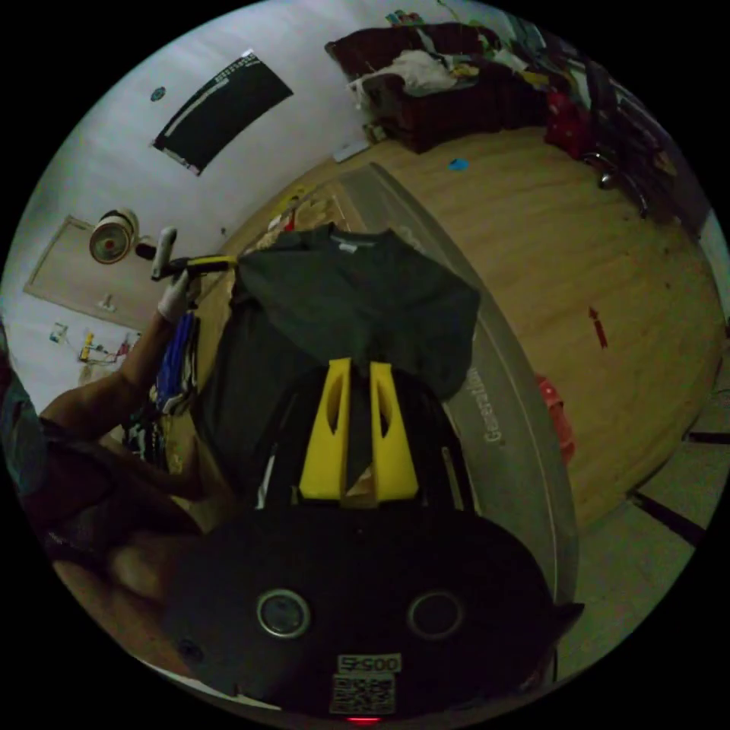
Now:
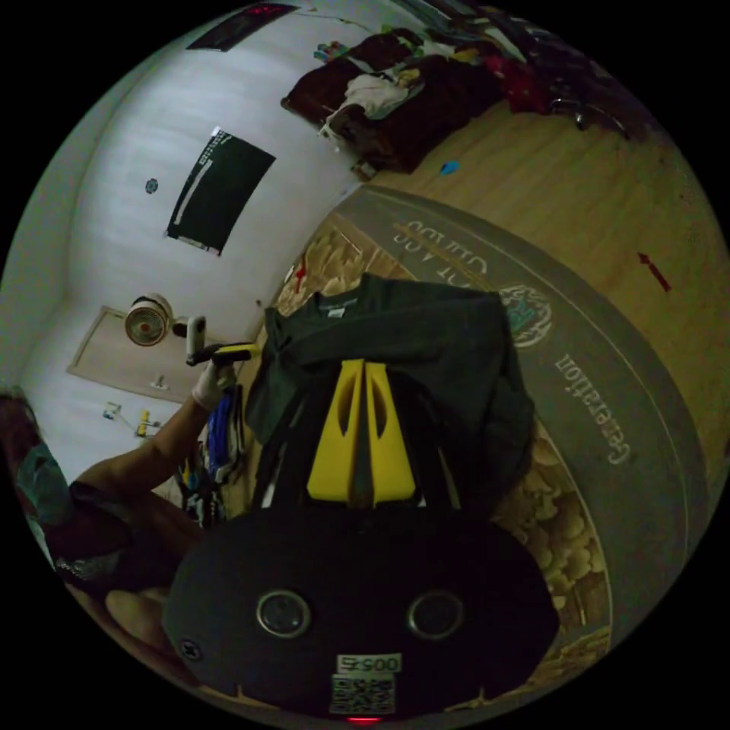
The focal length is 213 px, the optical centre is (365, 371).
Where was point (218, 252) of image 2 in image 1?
[198, 172]
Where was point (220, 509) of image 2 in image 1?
[160, 441]
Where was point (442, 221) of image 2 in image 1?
[426, 236]
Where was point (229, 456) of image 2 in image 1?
[181, 387]
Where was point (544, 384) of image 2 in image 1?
[452, 379]
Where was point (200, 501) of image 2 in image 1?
[142, 432]
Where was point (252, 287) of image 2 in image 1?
[221, 213]
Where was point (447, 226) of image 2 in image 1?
[428, 242]
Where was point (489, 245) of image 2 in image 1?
[452, 272]
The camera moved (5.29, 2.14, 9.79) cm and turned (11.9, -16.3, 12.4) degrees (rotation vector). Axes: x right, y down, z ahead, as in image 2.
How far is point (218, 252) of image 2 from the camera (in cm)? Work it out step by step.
In image 1: (198, 172)
Lens distortion: too large to triangulate
Depth ≈ 164.1 cm
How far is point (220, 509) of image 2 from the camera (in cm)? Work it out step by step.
In image 1: (160, 441)
Lens distortion: too large to triangulate
Depth ≈ 87.7 cm
